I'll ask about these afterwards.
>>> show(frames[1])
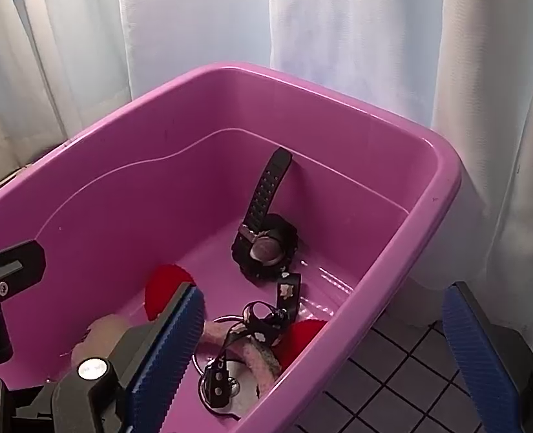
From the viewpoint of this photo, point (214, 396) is 296 mm away.
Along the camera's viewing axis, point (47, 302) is 307 mm out.
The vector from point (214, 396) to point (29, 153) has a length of 561 mm.
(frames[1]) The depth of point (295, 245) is 388 mm.
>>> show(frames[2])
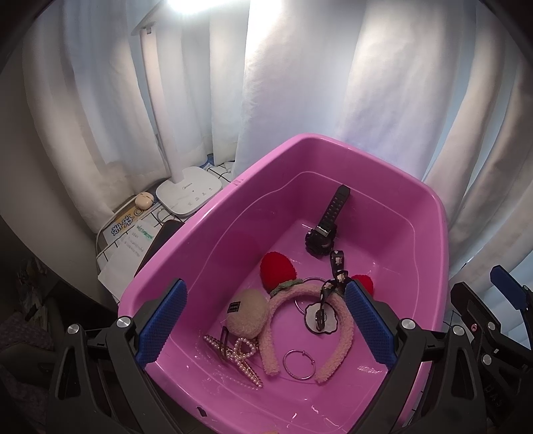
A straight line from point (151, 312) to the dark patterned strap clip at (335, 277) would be 287 mm long.
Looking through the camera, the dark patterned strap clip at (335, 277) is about 308 mm away.
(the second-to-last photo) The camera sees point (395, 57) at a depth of 240 mm.
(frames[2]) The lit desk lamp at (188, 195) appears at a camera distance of 431 mm.
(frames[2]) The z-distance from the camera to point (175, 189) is 442 mm.
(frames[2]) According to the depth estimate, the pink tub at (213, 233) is 201 mm from the camera.
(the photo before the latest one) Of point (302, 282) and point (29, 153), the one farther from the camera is point (29, 153).
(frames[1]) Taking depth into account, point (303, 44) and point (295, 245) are 190 mm apart.
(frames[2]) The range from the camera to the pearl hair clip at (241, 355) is 236 mm.
